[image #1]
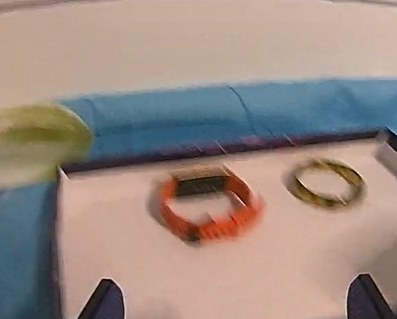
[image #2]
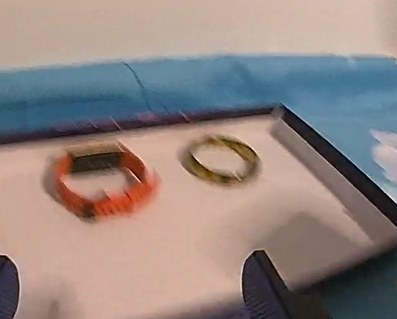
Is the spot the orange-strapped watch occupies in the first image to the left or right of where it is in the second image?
right
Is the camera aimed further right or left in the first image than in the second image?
left
